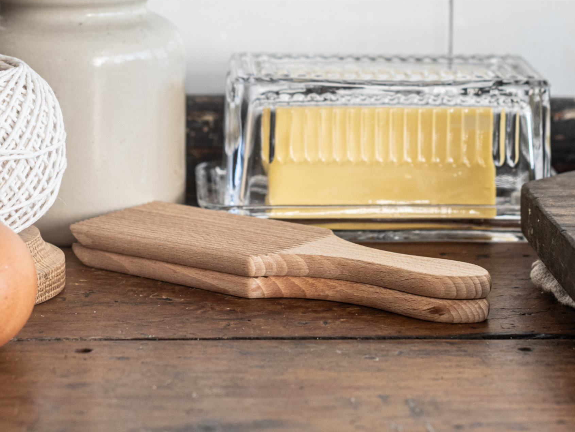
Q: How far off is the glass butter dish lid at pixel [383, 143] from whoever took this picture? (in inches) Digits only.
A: 24.6
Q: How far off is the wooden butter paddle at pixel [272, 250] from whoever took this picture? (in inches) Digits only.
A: 21.6
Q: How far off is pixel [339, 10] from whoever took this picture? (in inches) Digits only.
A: 29.3
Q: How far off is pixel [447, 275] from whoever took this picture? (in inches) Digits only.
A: 20.6
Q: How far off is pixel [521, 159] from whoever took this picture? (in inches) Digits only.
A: 24.9
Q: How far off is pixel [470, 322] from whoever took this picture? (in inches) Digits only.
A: 20.8
